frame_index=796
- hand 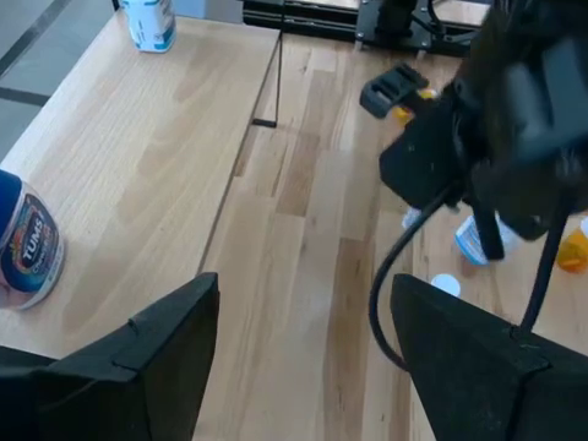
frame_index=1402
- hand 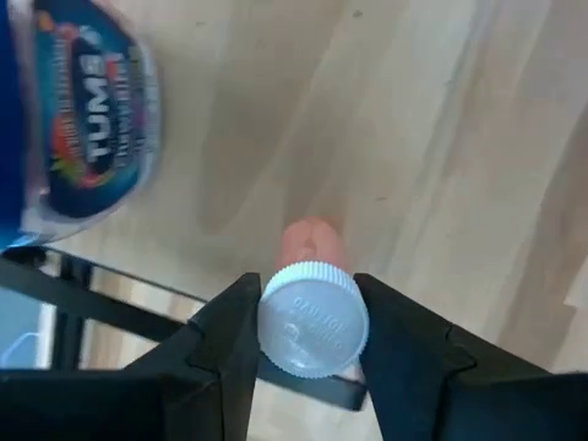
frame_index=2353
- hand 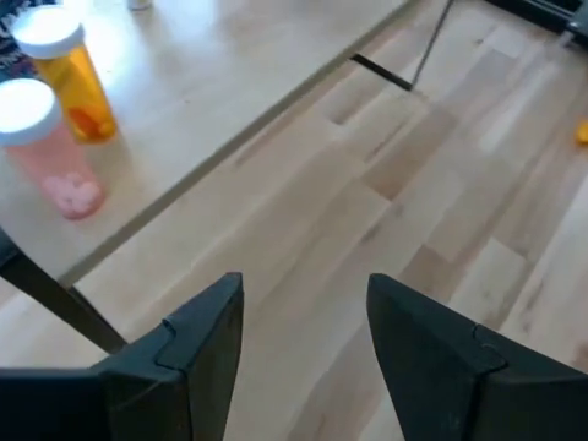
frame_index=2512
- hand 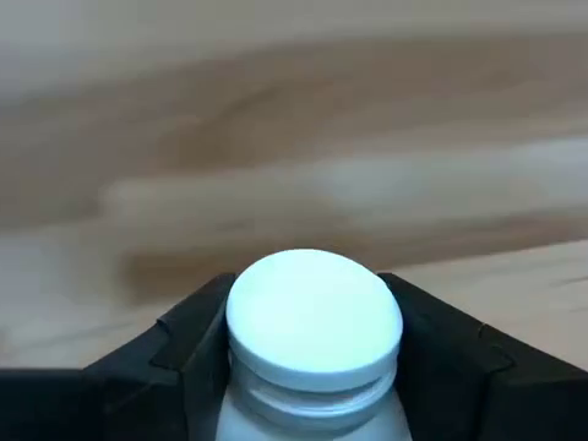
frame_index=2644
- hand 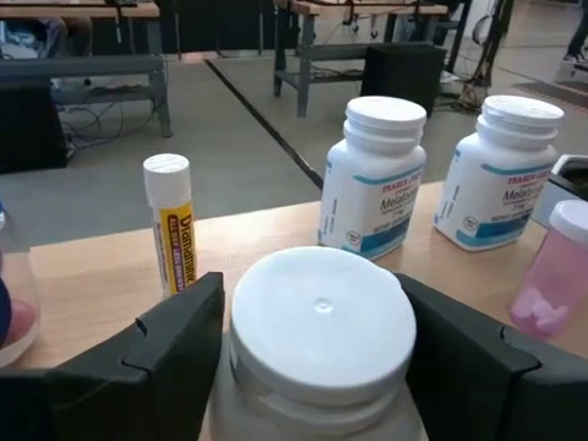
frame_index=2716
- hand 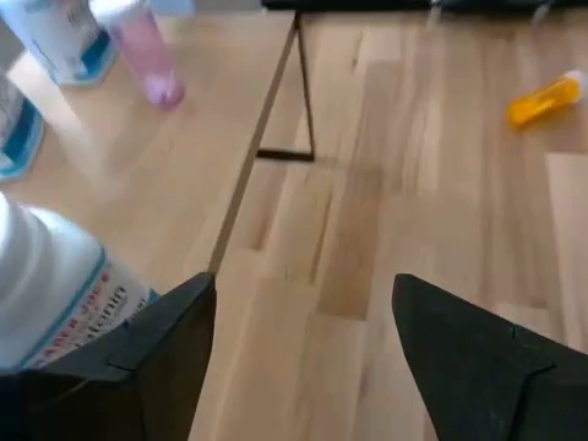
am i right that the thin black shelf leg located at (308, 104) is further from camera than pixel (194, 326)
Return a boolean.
true
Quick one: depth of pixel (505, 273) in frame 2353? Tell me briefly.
Maybe 35.2cm.
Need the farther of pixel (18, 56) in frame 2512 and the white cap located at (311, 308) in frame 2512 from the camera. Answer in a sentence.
Pixel (18, 56) in frame 2512 sits farther back.
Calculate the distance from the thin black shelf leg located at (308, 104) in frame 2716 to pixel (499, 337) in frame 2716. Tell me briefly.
Best guess: 38.2cm.
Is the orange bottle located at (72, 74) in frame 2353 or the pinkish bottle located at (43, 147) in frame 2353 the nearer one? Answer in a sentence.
It looks like the pinkish bottle is nearer.
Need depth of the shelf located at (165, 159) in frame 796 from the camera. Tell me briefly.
About 34.1cm from the camera.
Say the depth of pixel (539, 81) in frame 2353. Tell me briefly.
Approximately 49.0cm.
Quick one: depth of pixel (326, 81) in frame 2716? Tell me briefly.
44.0cm.
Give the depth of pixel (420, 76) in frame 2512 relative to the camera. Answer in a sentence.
It's 14.7cm away.
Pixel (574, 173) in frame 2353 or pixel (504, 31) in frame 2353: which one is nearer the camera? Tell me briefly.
Looks like pixel (574, 173) in frame 2353.
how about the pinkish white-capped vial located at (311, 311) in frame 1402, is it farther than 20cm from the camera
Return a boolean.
false
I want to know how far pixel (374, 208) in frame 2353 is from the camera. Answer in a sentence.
The depth is 37.6cm.
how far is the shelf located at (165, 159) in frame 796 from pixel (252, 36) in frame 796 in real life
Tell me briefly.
Around 19.6cm.
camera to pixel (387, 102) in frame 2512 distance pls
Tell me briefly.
Roughly 14.6cm.
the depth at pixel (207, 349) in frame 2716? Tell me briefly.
9.5cm or so.
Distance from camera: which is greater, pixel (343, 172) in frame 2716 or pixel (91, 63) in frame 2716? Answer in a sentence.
Pixel (343, 172) in frame 2716 is further away.
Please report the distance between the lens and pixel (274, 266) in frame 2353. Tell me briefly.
Close to 33.8cm.
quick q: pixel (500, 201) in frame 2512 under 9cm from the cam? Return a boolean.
false
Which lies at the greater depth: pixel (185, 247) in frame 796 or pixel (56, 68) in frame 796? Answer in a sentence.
Pixel (56, 68) in frame 796 is more distant.
